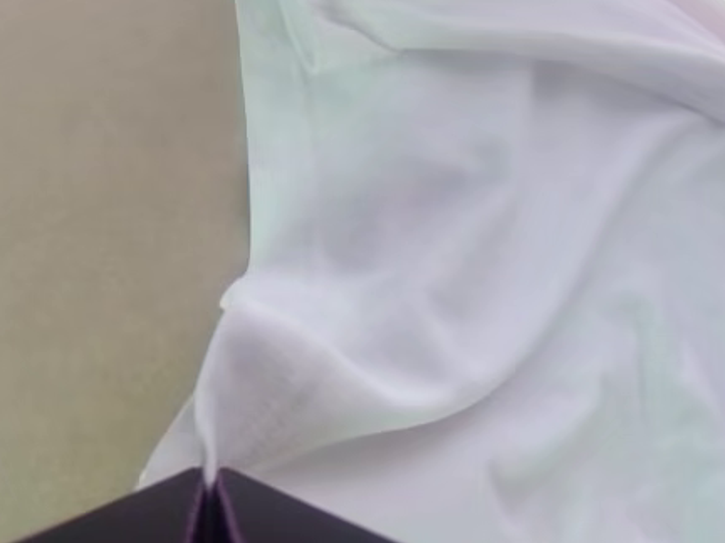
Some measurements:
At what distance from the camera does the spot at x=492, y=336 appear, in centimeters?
Looks like 22.3 centimeters.

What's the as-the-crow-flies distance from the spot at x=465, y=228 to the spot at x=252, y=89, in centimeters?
Straight line: 10.3 centimeters.

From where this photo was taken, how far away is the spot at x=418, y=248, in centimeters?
22.3 centimeters.

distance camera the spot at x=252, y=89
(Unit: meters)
I'd estimate 0.230 meters.

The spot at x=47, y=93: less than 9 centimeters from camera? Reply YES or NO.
NO.

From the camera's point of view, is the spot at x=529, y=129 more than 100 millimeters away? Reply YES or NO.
YES.

